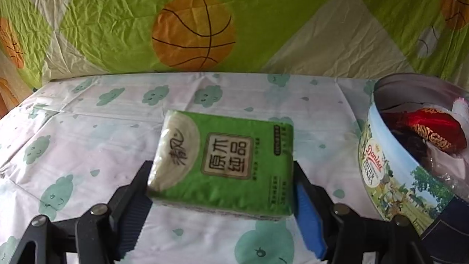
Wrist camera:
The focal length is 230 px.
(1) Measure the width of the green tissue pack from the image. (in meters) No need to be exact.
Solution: 0.06 metres
